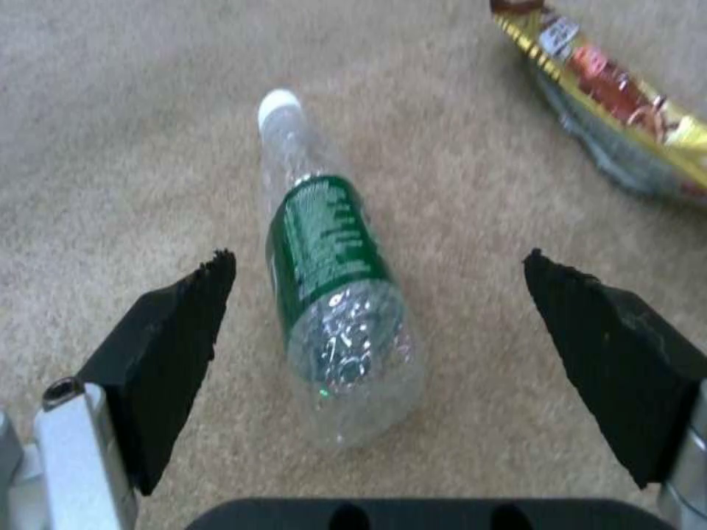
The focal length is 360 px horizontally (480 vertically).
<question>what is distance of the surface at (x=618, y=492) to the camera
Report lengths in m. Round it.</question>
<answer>0.16 m</answer>
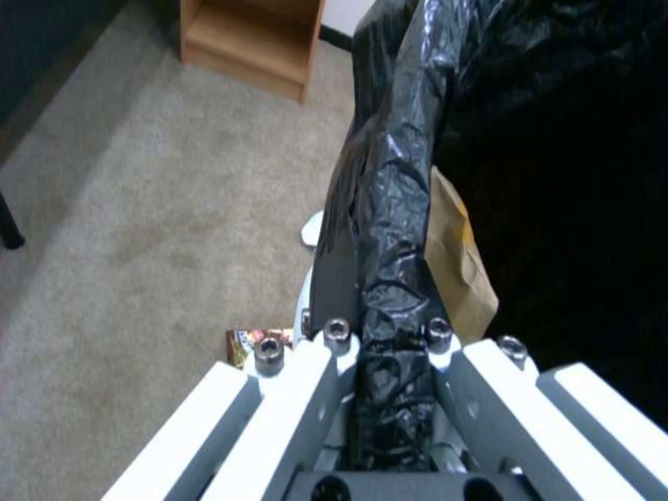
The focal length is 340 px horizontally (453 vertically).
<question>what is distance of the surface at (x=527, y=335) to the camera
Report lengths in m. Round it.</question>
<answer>0.24 m</answer>
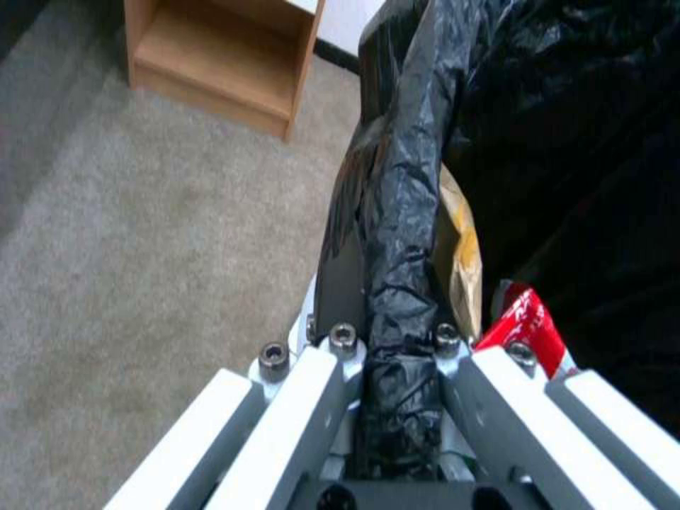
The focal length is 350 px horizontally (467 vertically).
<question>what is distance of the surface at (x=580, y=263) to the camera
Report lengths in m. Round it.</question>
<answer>0.23 m</answer>
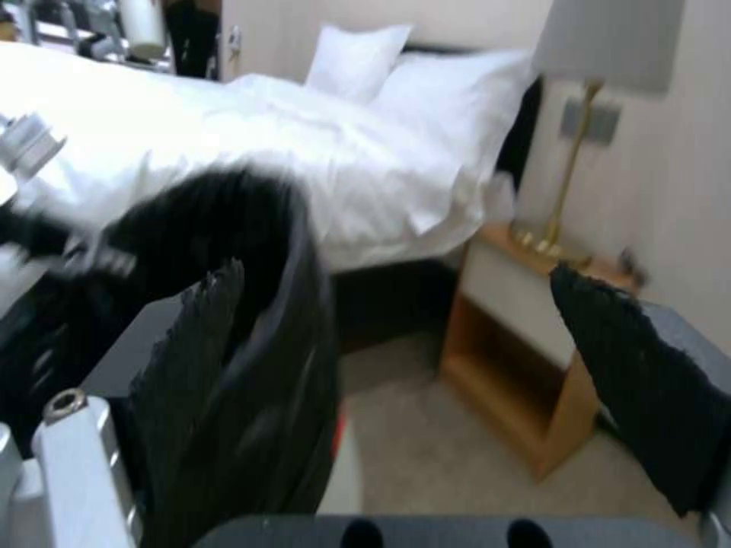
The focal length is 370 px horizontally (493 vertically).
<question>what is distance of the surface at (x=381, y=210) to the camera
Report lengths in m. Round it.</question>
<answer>0.97 m</answer>
